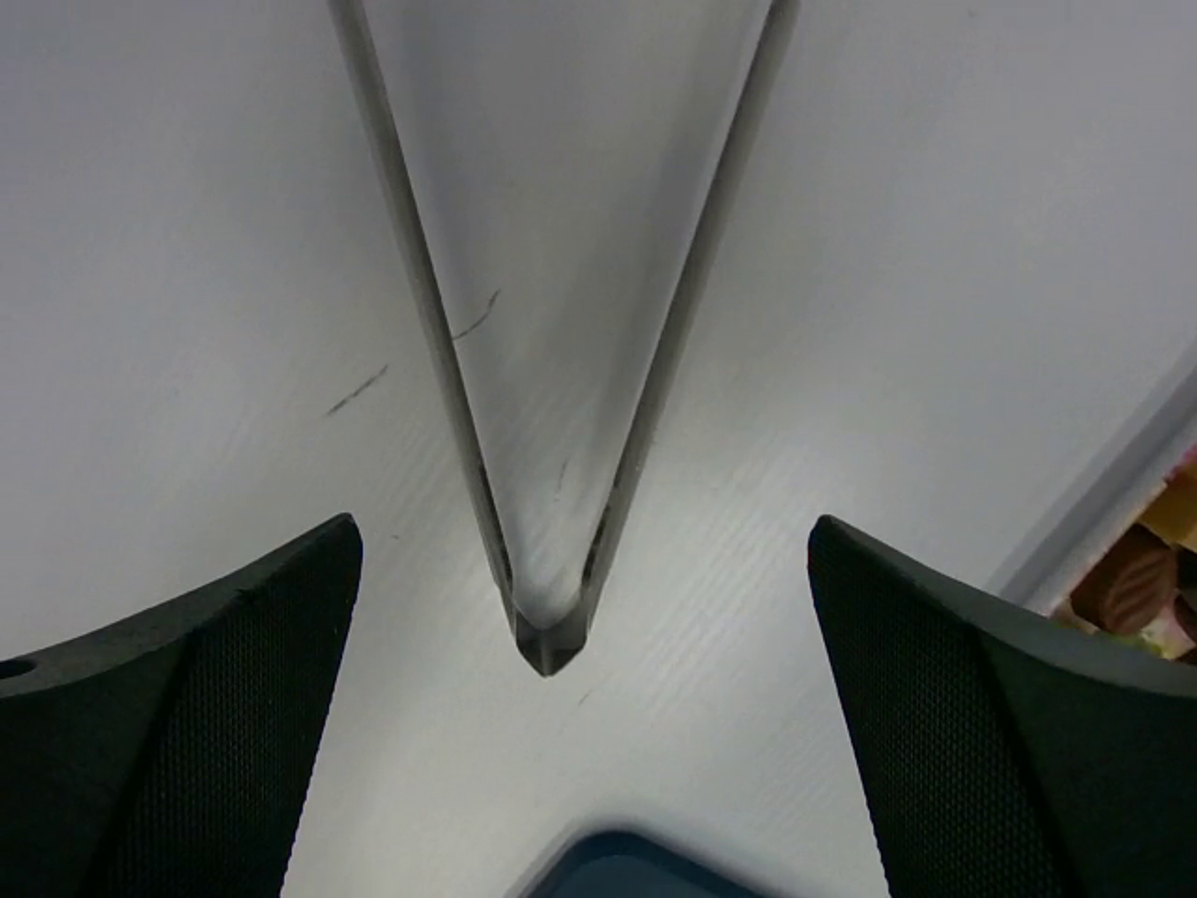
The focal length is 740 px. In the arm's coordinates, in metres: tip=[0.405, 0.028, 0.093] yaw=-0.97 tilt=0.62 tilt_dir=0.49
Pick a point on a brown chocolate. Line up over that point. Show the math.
Brown chocolate: at (1128, 588)
Where the gripper would land: (567, 448)
Error right in the image ~ 0.176 m
Error up in the image ~ -0.044 m
Image right, in the arm's axes = (cos(yaw), sin(yaw)) = (cos(-0.97), sin(-0.97)) = (0.565, -0.825)
Image up, in the arm's axes = (-sin(yaw), cos(yaw)) = (0.825, 0.565)
Move = error right * image right + error up * image up = 0.176 * (0.565, -0.825) + (-0.044) * (0.825, 0.565) = (0.063, -0.170) m
Goal = tip + move = (0.405, 0.028) + (0.063, -0.170) = (0.468, -0.142) m
Length of the move = sqrt(0.063**2 + (-0.170)**2) = 0.181 m
Lined up before moving (within 0.02 m)? 0.181 >= 0.02, so no
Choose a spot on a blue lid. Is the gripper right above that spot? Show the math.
Blue lid: at (608, 865)
Where the gripper would land: (567, 448)
Error right in the image ~ 0.014 m
Error up in the image ~ -0.162 m
Image right, in the arm's axes = (cos(yaw), sin(yaw)) = (cos(-0.97), sin(-0.97)) = (0.565, -0.825)
Image up, in the arm's axes = (-sin(yaw), cos(yaw)) = (0.825, 0.565)
Move = error right * image right + error up * image up = 0.014 * (0.565, -0.825) + (-0.162) * (0.825, 0.565) = (-0.126, -0.103) m
Goal = tip + move = (0.405, 0.028) + (-0.126, -0.103) = (0.279, -0.075) m
Length of the move = sqrt((-0.126)**2 + (-0.103)**2) = 0.163 m
Lined up (within 0.02 m)? 0.163 >= 0.02, so no
